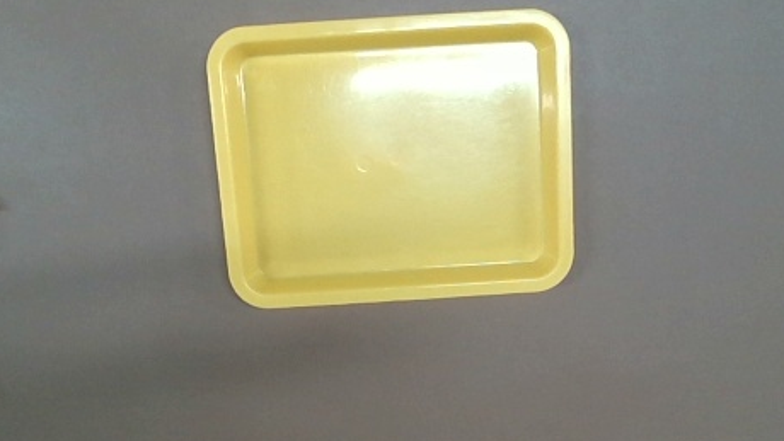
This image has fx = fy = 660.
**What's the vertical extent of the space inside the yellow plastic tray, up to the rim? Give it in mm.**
23

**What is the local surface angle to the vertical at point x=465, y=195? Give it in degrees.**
90

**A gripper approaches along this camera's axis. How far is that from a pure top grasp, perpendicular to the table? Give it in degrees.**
8

